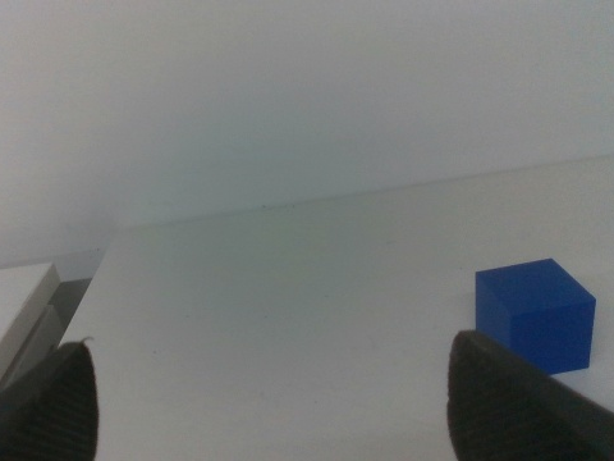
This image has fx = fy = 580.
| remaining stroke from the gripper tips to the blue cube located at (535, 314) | 19.0 centimeters. |
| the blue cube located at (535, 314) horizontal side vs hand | Right. |
